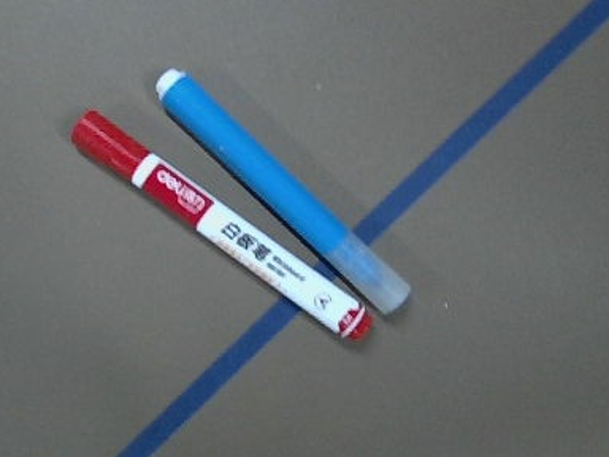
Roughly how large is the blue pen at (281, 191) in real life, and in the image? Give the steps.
Real span ≈ 13.1 cm
Endpoints: (161, 76), (399, 305)
Span in pixels = √((399 - 161)² + (305 - 76)²) = 330 px
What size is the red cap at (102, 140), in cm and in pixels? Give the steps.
Real span ≈ 2.9 cm
Endpoints: (78, 122), (135, 165)
Span in pixels = √((135 - 78)² + (165 - 122)²) = 71 px
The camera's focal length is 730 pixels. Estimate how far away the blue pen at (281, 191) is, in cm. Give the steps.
Depth = focal length · real span / span in pixels = 730 · 13.1 / 330 = 29.0 cm
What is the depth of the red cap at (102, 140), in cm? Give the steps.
Depth = focal length · real span / span in pixels = 730 · 2.9 / 71 = 29.8 cm
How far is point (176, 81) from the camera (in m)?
0.290
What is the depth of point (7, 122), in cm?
30.4
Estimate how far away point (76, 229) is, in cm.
30.5
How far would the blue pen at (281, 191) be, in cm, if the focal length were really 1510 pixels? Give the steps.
Depth = focal length · real span / span in pixels = 1510 · 13.1 / 330 = 59.9 cm
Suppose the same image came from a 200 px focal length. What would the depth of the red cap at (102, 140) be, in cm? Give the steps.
Depth = focal length · real span / span in pixels = 200 · 2.9 / 71 = 8.2 cm
